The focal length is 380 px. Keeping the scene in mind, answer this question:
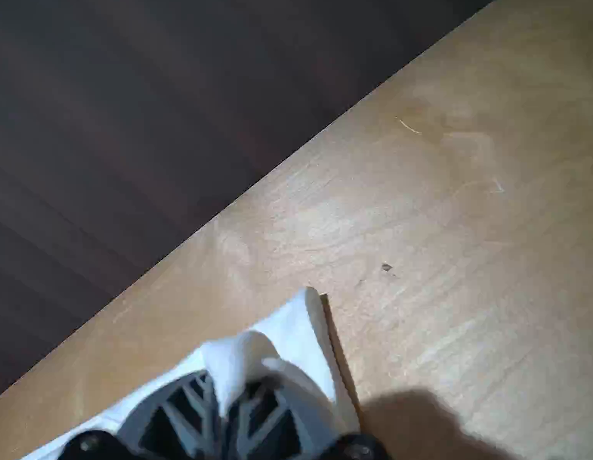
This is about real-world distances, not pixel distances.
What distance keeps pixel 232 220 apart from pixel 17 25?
703 millimetres

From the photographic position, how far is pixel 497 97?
0.821 ft

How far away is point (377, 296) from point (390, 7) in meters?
0.747

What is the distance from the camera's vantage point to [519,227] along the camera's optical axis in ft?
0.617

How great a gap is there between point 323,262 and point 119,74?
2.375 ft

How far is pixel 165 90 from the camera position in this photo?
2.596ft

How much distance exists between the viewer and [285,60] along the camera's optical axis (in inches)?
31.46

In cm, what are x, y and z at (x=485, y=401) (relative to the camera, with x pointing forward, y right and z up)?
(14.9, 7.8, -6.7)

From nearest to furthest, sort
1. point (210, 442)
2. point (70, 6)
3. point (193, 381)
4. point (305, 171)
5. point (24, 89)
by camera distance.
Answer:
point (210, 442) < point (193, 381) < point (305, 171) < point (70, 6) < point (24, 89)

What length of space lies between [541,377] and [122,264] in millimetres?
1114

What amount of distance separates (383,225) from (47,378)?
493mm

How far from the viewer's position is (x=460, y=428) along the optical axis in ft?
0.483

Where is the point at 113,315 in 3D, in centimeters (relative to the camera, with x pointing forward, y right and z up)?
(42.2, -22.1, -10.3)

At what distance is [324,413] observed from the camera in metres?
0.089

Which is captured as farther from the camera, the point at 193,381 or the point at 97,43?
the point at 97,43

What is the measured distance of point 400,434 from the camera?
0.521 ft

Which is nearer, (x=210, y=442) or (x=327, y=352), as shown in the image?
(x=210, y=442)

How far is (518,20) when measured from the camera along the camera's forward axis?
282mm

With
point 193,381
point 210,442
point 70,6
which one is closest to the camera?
point 210,442

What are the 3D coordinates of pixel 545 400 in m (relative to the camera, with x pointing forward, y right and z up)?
(0.136, 0.096, -0.062)

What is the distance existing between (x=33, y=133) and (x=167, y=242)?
44.8cm

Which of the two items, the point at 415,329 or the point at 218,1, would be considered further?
the point at 218,1

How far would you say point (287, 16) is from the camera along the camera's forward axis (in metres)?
0.747
